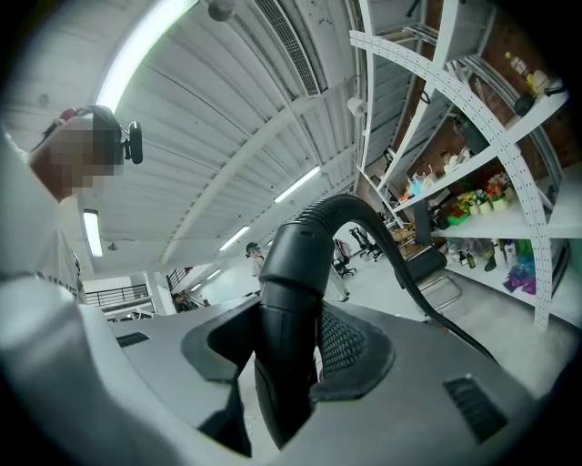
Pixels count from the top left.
depth at point [348, 278] ... 3.66 m
true distance point [202, 200] to point [172, 224] ... 1.01 m
distance point [240, 183] to point [262, 207] ... 1.32 m
greater camera distance (point [240, 183], point [239, 155]) ... point [240, 183]
point [172, 224] observed depth ... 2.41 m
Distance (point [357, 157], point [239, 155]) ... 3.00 m
point [202, 200] distance from viewpoint ... 2.22 m
